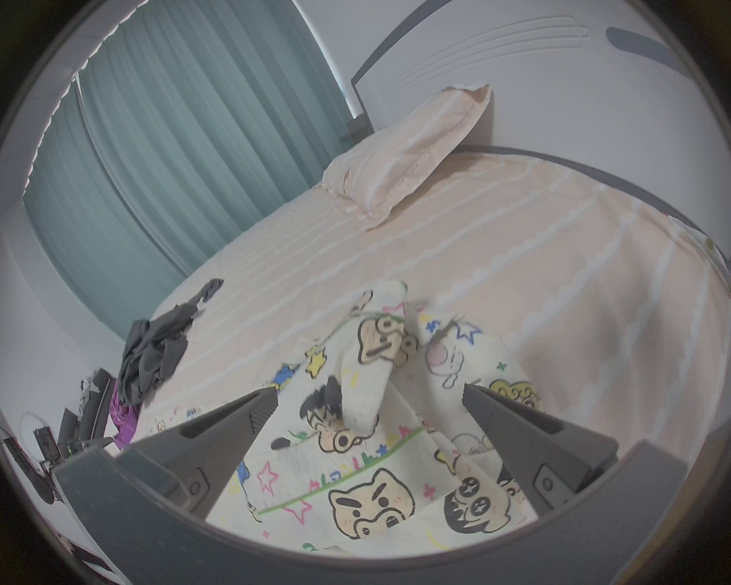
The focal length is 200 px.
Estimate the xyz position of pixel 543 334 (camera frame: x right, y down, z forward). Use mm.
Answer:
(150, 35, 129)

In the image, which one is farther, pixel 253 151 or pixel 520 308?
pixel 253 151

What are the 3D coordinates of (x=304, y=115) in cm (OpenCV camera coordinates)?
(-41.6, -120.6, 103.1)

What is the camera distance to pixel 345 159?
646 mm

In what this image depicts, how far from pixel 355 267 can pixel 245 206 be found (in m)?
1.398

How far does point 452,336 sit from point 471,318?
32mm

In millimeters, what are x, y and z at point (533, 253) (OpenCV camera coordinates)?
(192, -45, 181)

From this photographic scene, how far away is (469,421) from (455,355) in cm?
5.3

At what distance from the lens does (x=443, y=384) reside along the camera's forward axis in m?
0.141

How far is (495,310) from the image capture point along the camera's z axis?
16.4cm

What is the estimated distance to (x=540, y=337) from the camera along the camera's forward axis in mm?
129

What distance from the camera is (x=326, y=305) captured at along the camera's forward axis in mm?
261

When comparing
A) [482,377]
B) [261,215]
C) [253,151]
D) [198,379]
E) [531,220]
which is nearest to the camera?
[482,377]

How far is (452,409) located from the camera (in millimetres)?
126

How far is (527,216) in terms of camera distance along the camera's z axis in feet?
0.708

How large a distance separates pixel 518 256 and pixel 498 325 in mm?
96

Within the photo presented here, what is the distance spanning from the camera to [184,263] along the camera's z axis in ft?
4.127

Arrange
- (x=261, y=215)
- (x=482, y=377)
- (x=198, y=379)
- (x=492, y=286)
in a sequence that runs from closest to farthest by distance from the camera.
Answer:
(x=482, y=377) < (x=492, y=286) < (x=198, y=379) < (x=261, y=215)

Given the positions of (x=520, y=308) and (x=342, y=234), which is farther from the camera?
(x=342, y=234)

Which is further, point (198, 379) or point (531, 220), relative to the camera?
point (198, 379)

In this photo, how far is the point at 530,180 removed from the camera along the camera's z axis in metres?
0.265

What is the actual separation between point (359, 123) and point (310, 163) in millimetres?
450

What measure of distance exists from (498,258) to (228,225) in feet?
5.399
